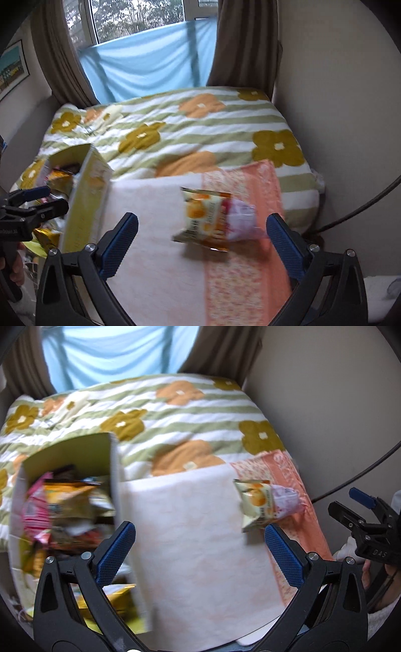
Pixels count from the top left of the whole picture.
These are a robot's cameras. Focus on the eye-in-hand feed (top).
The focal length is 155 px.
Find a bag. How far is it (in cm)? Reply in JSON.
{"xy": [204, 220], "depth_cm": 26.7}
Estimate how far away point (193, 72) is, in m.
1.187
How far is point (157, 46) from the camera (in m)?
0.954
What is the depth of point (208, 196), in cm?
28.8
